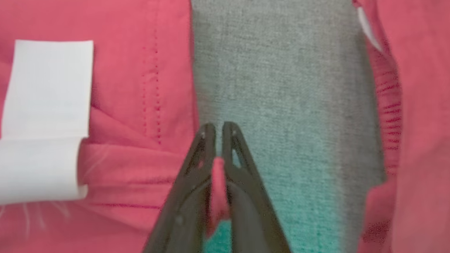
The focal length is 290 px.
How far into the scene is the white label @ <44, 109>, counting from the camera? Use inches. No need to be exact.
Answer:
4
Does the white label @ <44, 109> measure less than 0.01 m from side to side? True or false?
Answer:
False
